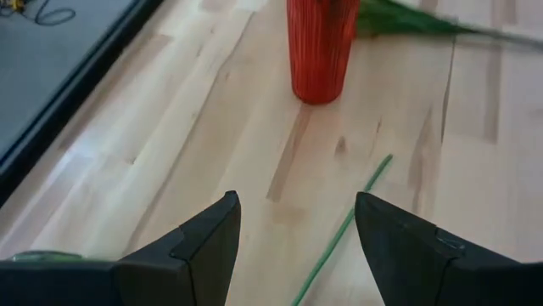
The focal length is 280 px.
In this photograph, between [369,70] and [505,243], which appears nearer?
[505,243]

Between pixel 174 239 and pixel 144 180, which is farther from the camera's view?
pixel 144 180

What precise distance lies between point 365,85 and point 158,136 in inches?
8.39

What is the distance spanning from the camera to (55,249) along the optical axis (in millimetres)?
230

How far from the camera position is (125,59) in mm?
322

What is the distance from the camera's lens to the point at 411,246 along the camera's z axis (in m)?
0.070

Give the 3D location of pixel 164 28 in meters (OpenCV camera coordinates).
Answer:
(-0.137, -0.158, 0.340)

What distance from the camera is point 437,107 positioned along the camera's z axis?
259 millimetres

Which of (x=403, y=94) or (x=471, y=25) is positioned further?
(x=471, y=25)

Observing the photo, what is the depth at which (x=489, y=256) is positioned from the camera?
59mm

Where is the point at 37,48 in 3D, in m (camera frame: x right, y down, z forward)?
(-1.434, -0.652, 1.652)

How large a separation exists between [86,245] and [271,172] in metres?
0.168

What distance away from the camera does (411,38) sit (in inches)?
11.75

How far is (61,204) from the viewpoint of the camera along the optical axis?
0.813 feet

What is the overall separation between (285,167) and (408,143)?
112 millimetres

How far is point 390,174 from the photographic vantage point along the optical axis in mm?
234

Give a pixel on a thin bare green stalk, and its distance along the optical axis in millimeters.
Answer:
(340, 234), 216 millimeters

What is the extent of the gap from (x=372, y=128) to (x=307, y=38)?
103 millimetres
